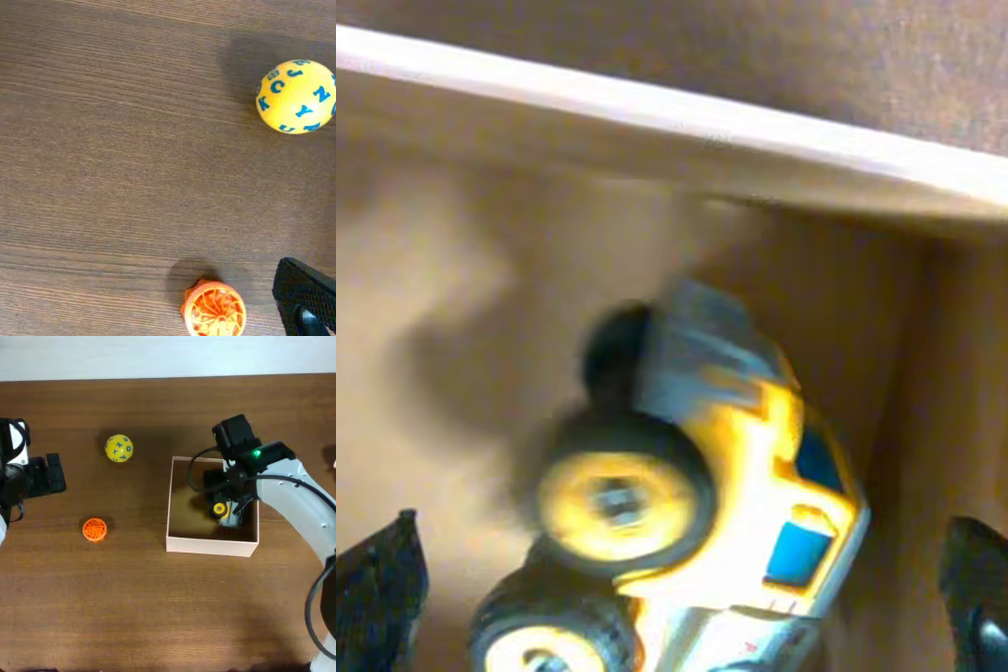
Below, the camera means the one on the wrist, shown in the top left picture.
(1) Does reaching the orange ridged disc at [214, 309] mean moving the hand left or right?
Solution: right
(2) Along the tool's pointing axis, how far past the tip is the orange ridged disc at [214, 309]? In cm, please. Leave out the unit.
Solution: 10.1
